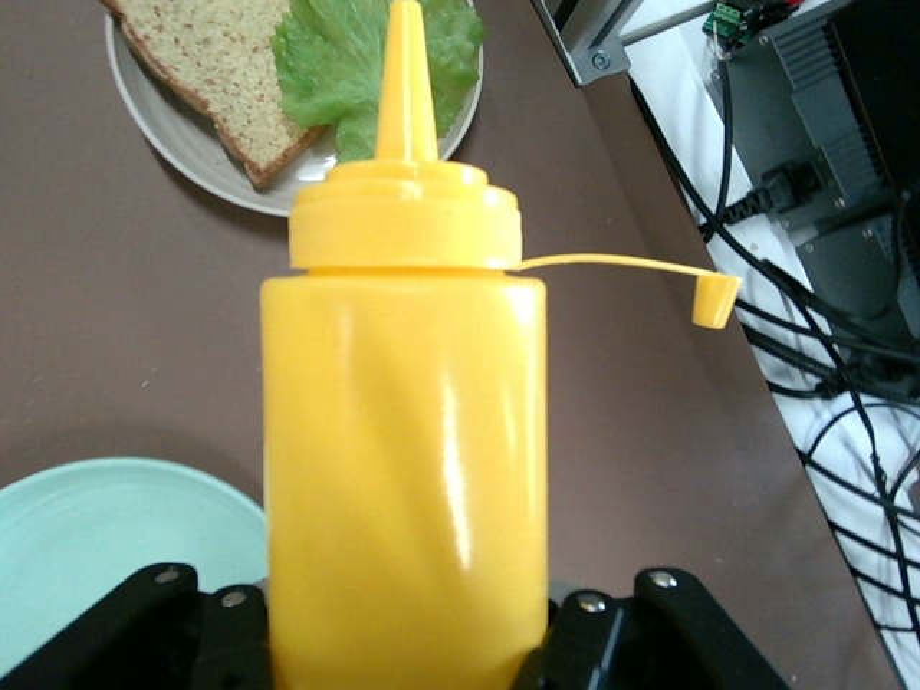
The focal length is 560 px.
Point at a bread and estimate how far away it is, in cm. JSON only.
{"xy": [206, 46], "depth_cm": 28.4}
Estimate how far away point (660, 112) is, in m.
0.375
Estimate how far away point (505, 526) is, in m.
0.088
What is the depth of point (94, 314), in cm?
29.7
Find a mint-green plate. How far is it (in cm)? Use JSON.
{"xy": [84, 523], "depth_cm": 28.3}
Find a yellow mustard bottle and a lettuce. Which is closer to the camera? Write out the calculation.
Yellow mustard bottle: at (404, 348), depth ≈ 8.0 cm
Lettuce: at (327, 42), depth ≈ 28.7 cm
Depths: 8.0 < 28.7
Closer to the camera: yellow mustard bottle
